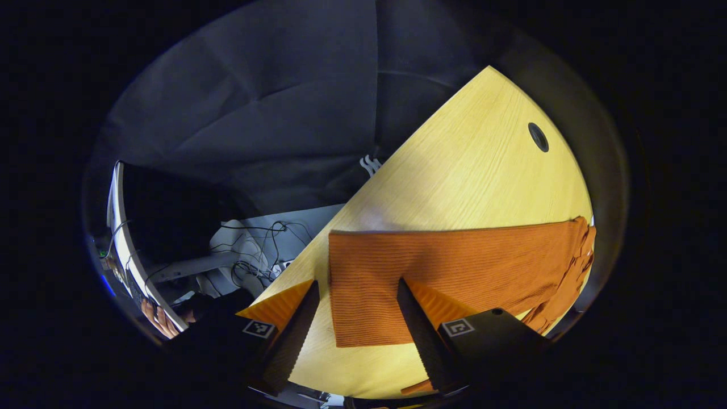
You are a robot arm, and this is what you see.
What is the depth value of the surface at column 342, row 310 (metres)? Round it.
0.14
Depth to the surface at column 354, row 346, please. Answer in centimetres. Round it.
13
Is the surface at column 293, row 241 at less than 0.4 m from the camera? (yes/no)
No
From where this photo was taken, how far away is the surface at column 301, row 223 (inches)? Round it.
38
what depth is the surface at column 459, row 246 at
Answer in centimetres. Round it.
15
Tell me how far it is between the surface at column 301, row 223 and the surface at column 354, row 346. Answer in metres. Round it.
0.91
